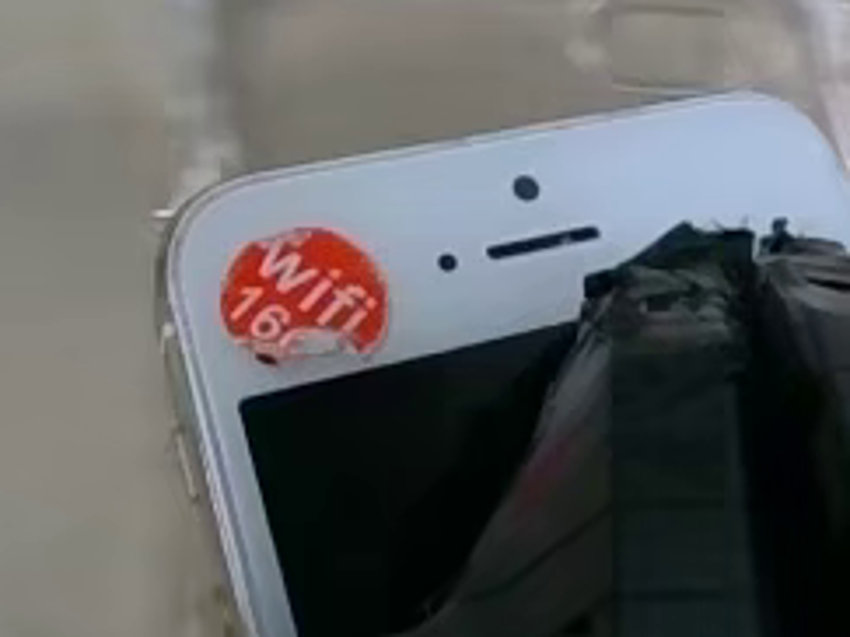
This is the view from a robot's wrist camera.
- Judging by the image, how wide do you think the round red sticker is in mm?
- About 11 mm.
